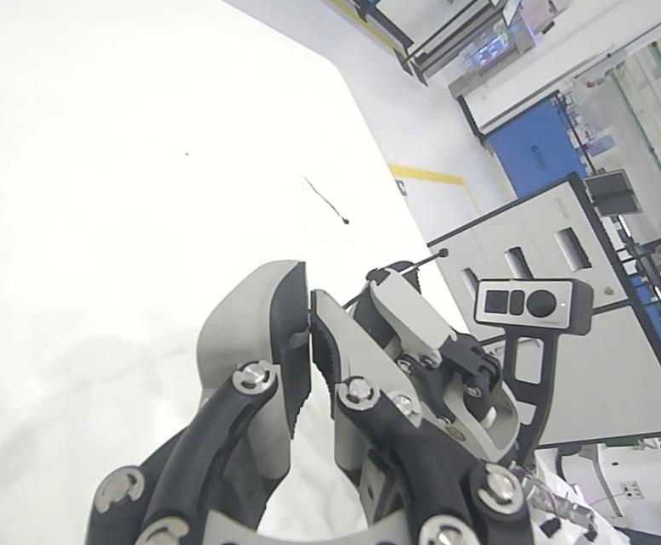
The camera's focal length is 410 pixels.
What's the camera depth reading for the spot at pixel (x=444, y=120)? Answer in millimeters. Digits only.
3602

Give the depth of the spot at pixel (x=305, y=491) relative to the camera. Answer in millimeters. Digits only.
280

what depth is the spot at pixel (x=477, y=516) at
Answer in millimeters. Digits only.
70

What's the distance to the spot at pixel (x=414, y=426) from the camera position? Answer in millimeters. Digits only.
84

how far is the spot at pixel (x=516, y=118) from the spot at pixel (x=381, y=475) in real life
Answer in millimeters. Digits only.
4228

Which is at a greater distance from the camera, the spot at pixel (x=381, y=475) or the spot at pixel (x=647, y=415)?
spot at pixel (x=647, y=415)

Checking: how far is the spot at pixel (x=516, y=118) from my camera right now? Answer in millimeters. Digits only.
3697

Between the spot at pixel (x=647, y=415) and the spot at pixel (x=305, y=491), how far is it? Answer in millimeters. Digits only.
854

